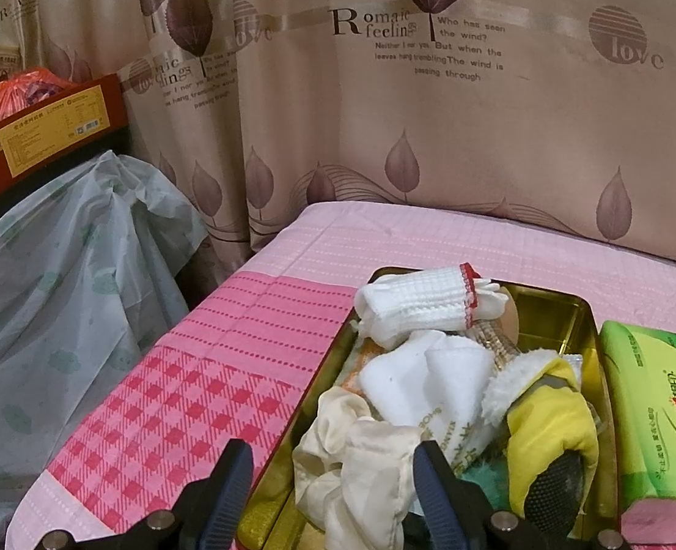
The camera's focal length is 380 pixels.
(1) What's the distance to the white knitted glove at column 418, row 297 from the camera position?
a) 45 mm b) 212 mm c) 98 mm
Solution: b
(2) checking depth order, the white folded cloth at column 424, row 376 or the leaf-print curtain at column 461, row 125 nearer the camera?
a) the white folded cloth b) the leaf-print curtain
Solution: a
(3) Along the viewing direction, how far away is the pink checked cloth at column 143, row 408?
a) 106 mm b) 259 mm c) 67 mm d) 166 mm
Solution: b
(4) Has point column 632, row 200 got more than 170 mm of space between it and the camera?
a) Yes b) No
Solution: a
(5) What's the depth of point column 414, row 350 in this frame?
a) 337 mm b) 119 mm c) 200 mm
Solution: c
(6) Does the gold metal tin at column 586, row 327 appear closer to the camera than the cream satin pouch at column 357, row 475 in this picture?
a) No b) Yes
Solution: a
(7) What's the z-distance of point column 67, row 453 from the camera?
a) 338 mm b) 220 mm c) 94 mm d) 144 mm
Solution: b
(8) Tell me how far into the scene point column 332, row 221 sits, measured from the camera.
a) 517 mm b) 300 mm
Solution: a
